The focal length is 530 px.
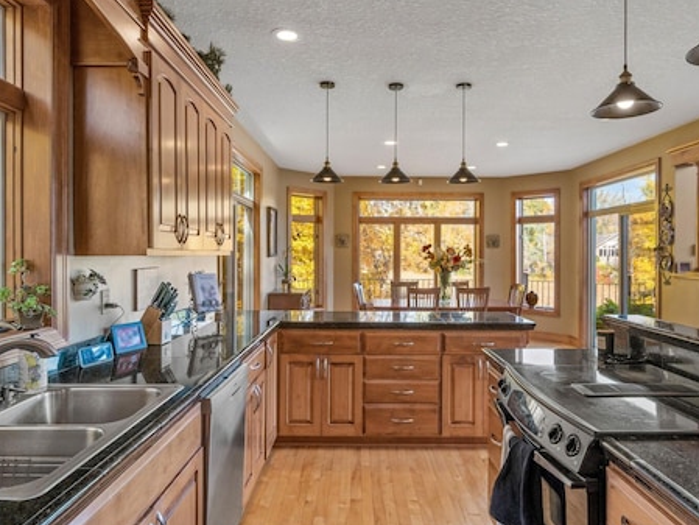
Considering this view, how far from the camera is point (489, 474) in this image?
2.65m

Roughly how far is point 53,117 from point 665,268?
594 centimetres

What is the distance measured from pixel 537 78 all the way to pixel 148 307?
10.4 ft

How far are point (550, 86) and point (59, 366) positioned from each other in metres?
3.84

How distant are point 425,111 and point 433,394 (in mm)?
2615

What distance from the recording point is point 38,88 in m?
2.08

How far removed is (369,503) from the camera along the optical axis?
295 centimetres

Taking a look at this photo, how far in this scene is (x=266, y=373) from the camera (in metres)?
3.29

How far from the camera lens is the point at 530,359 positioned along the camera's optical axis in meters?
2.38

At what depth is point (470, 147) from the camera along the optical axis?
6.48 m

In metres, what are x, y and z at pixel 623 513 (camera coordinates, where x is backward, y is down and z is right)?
(-1.30, 0.62, 0.67)

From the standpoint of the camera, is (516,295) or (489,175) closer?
(516,295)

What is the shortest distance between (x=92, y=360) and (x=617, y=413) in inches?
79.5

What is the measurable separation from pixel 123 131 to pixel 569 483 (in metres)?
2.09

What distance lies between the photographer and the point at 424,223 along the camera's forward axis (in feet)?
29.7

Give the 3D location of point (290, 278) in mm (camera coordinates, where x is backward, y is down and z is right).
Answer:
(-8150, 236, -903)

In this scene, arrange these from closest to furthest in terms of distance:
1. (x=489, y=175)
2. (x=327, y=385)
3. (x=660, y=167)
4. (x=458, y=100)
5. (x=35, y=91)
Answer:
(x=35, y=91)
(x=327, y=385)
(x=458, y=100)
(x=660, y=167)
(x=489, y=175)

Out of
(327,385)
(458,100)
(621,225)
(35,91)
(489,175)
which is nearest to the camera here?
(35,91)

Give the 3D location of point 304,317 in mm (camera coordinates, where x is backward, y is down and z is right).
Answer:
(-3972, 406, -335)

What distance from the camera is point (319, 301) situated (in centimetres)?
863

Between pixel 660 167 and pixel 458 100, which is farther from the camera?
pixel 660 167

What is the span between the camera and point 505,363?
229 centimetres

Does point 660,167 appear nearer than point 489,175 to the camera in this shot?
Yes
